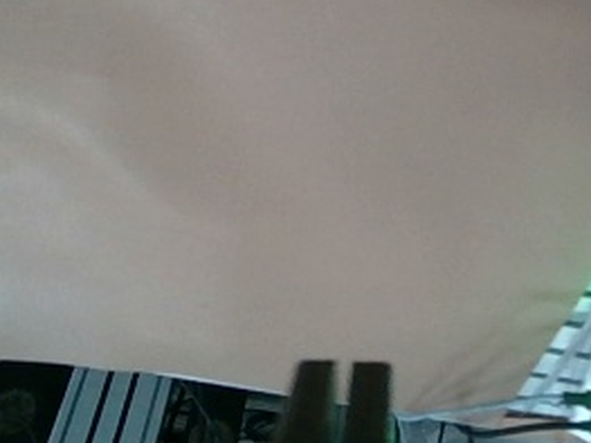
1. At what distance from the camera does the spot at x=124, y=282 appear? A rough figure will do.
655 mm
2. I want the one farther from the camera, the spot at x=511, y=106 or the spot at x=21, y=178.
the spot at x=21, y=178
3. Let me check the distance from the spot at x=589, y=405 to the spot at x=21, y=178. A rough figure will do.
450 mm
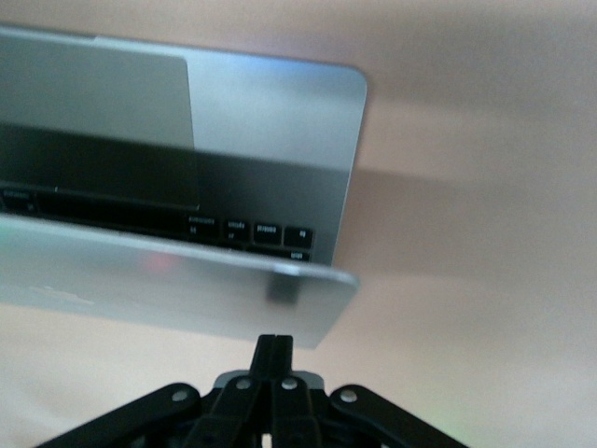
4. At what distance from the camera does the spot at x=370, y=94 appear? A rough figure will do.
176 mm
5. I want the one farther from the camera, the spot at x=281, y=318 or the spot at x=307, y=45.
the spot at x=281, y=318
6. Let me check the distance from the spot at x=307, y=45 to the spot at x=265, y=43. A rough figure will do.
20 mm
